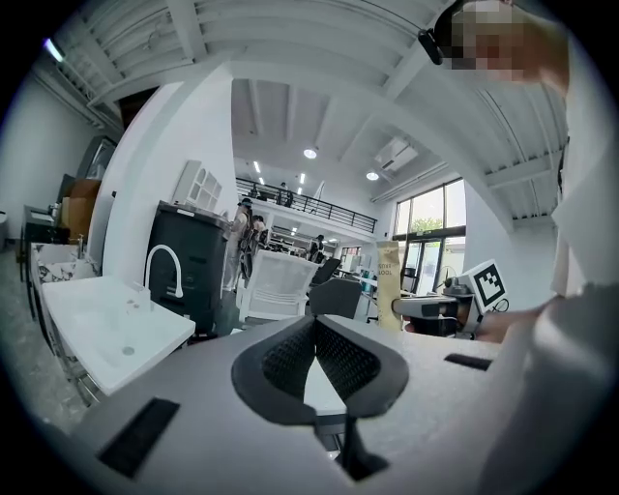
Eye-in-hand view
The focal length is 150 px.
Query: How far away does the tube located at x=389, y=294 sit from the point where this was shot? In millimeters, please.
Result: 227 millimeters or so.
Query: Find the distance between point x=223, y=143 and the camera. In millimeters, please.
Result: It's 2370 millimeters away.
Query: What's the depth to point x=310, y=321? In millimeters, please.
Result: 99 millimeters.
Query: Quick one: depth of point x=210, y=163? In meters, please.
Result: That's 2.198 meters.
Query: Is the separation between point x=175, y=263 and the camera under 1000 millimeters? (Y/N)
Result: Y
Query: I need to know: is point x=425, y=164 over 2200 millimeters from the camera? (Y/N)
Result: Y
